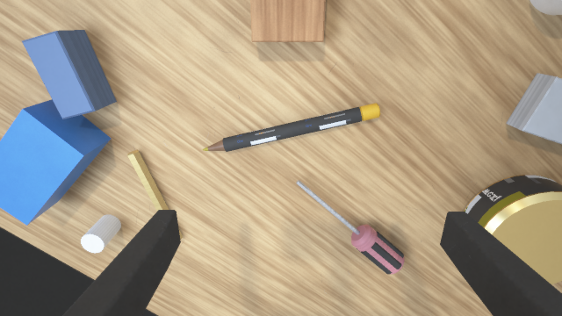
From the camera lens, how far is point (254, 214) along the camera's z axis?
26.6 centimetres

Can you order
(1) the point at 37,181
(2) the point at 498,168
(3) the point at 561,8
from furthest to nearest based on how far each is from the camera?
(2) the point at 498,168, (1) the point at 37,181, (3) the point at 561,8

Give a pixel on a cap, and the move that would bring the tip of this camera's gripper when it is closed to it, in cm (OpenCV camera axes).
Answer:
(101,233), offset (-15.0, 3.1, 12.4)

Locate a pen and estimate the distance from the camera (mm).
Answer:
[297,128], 226 mm

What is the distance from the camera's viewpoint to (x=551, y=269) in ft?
0.774

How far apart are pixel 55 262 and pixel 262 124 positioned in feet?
4.173

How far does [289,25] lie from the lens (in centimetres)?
18.7

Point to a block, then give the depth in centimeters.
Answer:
[70, 72], 19.6 centimeters

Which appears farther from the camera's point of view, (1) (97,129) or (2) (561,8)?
(1) (97,129)

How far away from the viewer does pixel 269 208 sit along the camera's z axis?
0.863 ft

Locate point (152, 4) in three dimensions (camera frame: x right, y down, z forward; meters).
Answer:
(-0.083, -0.098, 0.207)

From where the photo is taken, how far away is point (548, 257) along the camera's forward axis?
23.2 cm

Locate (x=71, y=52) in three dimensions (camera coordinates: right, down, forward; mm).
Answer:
(-127, -64, 196)

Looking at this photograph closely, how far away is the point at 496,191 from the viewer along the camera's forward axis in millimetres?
236

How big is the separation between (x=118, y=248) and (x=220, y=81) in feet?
0.581

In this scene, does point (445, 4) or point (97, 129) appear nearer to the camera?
point (445, 4)

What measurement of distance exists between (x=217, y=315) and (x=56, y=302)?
50.15 inches

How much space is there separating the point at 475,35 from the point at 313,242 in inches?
7.59

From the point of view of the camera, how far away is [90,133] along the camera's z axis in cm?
22.9

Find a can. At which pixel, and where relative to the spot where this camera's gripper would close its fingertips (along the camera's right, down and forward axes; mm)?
(524, 220), offset (155, 16, 95)

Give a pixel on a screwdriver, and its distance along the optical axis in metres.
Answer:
(368, 240), 0.248 metres

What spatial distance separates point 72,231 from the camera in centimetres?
27.7
